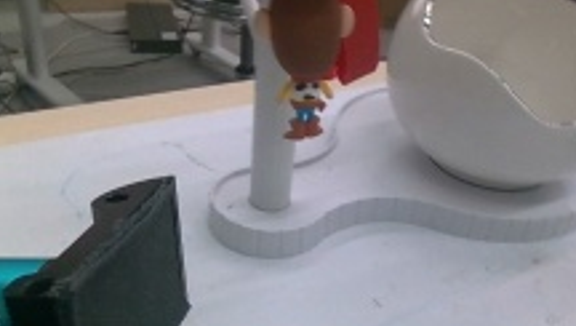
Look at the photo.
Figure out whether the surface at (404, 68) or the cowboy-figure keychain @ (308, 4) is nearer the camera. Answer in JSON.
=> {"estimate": "cowboy-figure keychain @ (308, 4)"}
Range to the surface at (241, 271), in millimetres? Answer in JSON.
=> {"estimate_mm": 260}
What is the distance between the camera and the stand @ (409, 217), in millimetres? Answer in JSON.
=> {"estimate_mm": 301}
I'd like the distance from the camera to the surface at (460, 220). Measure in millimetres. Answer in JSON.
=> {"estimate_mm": 294}
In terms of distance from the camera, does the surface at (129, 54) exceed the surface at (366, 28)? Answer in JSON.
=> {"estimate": true}
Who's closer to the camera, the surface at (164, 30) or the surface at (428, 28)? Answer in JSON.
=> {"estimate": "surface at (428, 28)"}
